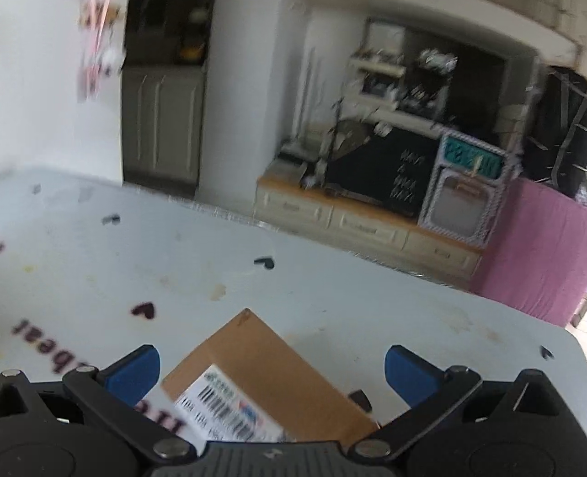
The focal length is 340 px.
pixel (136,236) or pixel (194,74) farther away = pixel (194,74)
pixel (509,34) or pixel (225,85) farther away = pixel (225,85)
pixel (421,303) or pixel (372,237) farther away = pixel (372,237)
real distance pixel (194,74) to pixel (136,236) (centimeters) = 186
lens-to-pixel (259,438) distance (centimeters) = 15
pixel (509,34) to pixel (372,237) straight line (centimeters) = 143
